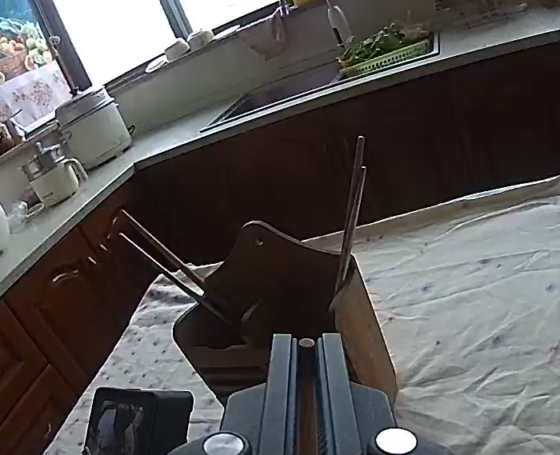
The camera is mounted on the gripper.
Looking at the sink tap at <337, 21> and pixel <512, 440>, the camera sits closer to pixel <512, 440>.
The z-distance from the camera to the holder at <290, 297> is 0.40 m.
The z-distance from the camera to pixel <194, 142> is 1.56 m.
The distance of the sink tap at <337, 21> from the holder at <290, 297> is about 1.47 m.
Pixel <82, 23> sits 2.28 m from the camera.
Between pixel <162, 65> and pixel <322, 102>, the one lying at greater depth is pixel <162, 65>.
